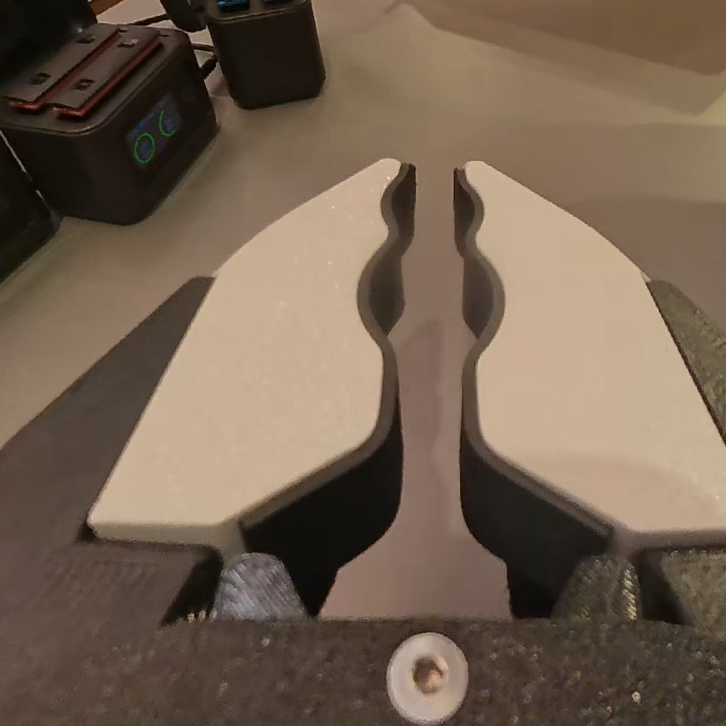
farther from camera: the spot at pixel x=328, y=11 than the spot at pixel x=332, y=111? (yes/no) -> Yes.
What's the length of the vector from the spot at pixel x=677, y=620 to the spot at pixel x=328, y=11, in cm? -> Roughly 38.6 cm.
Is the spot at pixel x=147, y=583 further back in the scene than the spot at pixel x=212, y=119? (yes/no) -> No.
Roughly how far is the spot at pixel x=212, y=119 from the spot at pixel x=147, y=583 in the actual scene, in cm? -> Roughly 27.6 cm.
In this picture, how far from the camera is the spot at pixel x=718, y=92, in cm? -> Roughly 28.1 cm.
Distance of the spot at pixel x=668, y=603 from the lens, in cm? -> Roughly 6.2 cm.
Checking: how far is the spot at pixel x=677, y=620 from my camera right now, in cm? -> Roughly 6.1 cm.
